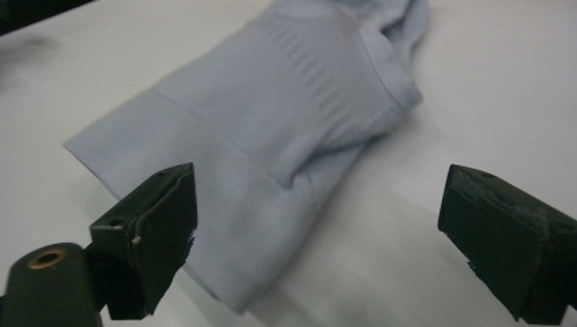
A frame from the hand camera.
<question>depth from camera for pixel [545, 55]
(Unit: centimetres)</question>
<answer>22.1 cm</answer>
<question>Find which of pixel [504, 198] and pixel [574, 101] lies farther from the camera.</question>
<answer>pixel [574, 101]</answer>
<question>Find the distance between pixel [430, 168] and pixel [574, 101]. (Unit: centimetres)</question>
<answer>10.9 cm</answer>
